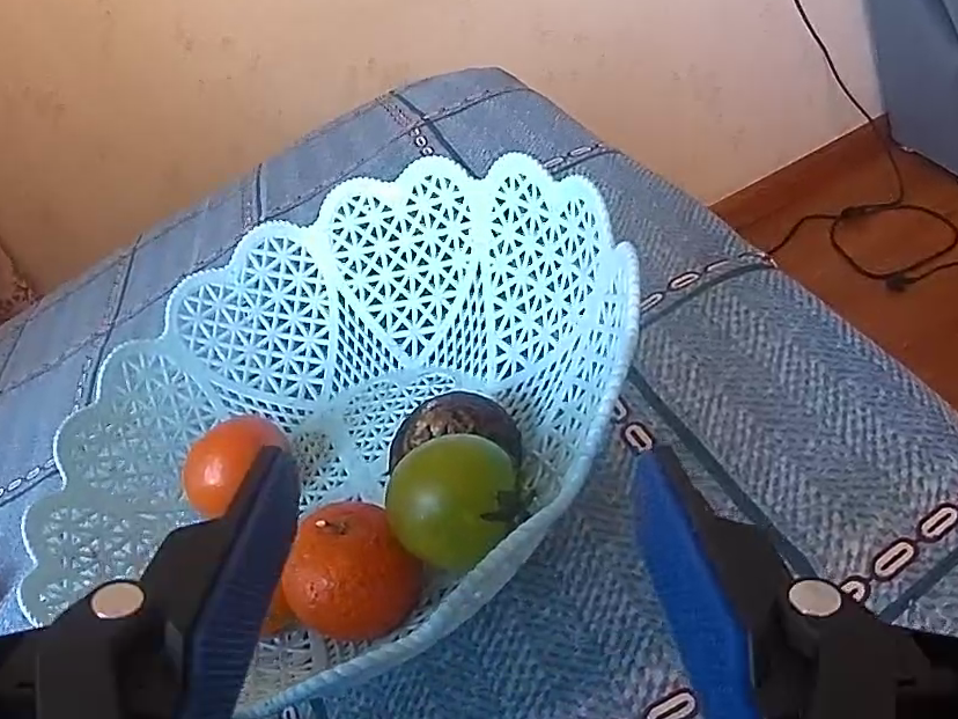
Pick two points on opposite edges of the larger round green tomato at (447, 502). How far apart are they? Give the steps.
Real span ~ 3.4 cm
Endpoints: (404, 546), (502, 448)
Span in pixels = sqrt((502 - 404)**2 + (546 - 448)**2) = 139 px
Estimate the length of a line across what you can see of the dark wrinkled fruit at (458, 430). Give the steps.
Real span ~ 3.5 cm
Endpoints: (398, 431), (518, 430)
Span in pixels = sqrt((518 - 398)**2 + (431 - 430)**2) = 120 px
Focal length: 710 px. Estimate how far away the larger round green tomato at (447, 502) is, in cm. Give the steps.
Depth = focal length * real span / span in pixels = 710 * 3.4 / 139 = 17.4 cm
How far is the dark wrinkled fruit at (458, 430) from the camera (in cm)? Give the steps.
Depth = focal length * real span / span in pixels = 710 * 3.5 / 120 = 20.7 cm
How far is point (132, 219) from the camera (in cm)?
113.7
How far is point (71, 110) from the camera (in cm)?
102.8
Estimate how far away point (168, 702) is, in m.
0.06
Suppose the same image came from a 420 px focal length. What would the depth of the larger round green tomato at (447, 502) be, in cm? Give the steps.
Depth = focal length * real span / span in pixels = 420 * 3.4 / 139 = 10.3 cm
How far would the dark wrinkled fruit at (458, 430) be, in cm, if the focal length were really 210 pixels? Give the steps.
Depth = focal length * real span / span in pixels = 210 * 3.5 / 120 = 6.1 cm
